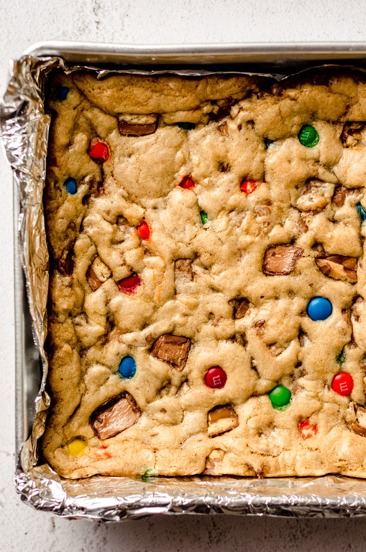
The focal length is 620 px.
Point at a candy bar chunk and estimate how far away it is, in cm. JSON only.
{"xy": [115, 415], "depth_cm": 32.9}
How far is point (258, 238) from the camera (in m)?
0.33
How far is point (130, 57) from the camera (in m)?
0.30
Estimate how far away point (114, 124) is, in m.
0.32
